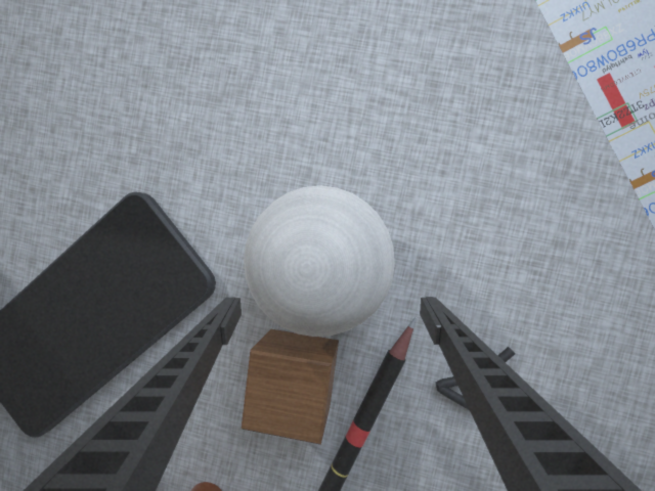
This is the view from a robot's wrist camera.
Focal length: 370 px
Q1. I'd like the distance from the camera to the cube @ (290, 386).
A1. ~6.7 in

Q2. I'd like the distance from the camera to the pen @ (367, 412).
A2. ~7.6 in

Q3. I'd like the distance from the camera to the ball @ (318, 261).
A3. ~5.4 in

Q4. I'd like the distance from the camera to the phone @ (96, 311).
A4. ~8.3 in

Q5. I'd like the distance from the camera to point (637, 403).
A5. ~7.4 in

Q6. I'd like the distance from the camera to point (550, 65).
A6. ~7.3 in

